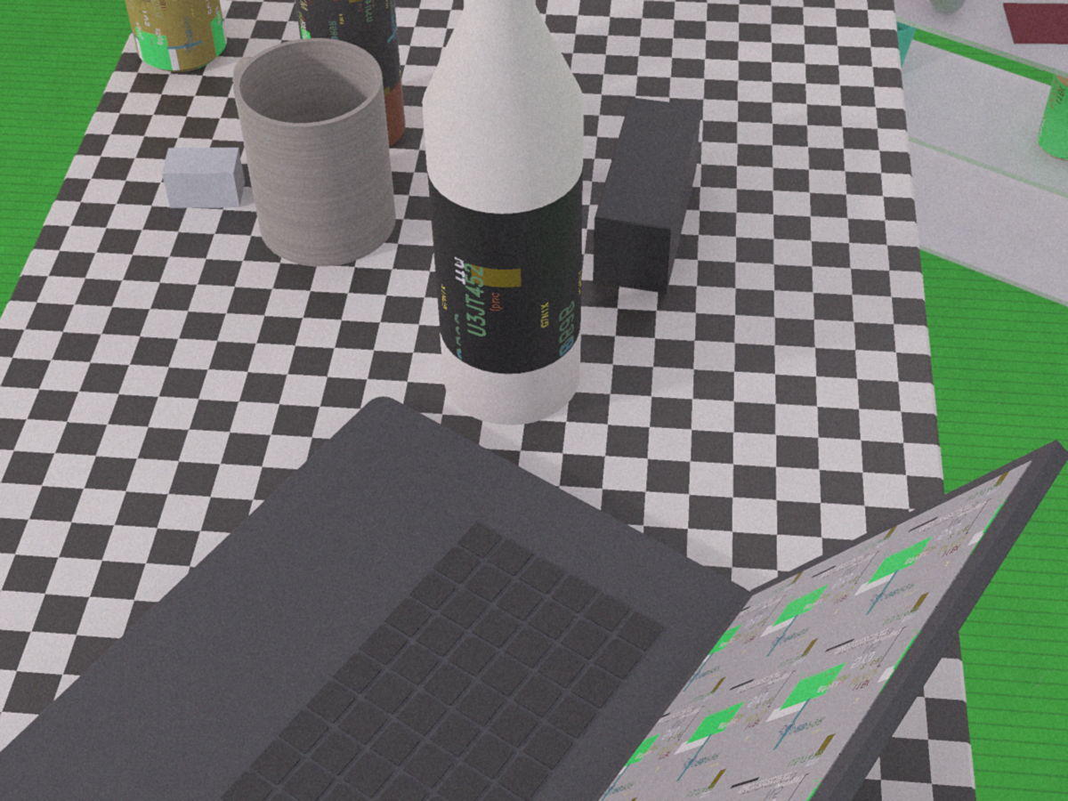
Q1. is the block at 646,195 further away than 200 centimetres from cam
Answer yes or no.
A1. No

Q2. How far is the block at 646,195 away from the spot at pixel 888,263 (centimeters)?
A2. Approximately 15.4 centimetres

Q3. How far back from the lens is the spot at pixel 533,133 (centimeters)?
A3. Approximately 72.4 centimetres

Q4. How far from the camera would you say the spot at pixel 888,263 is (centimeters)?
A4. Approximately 94.5 centimetres

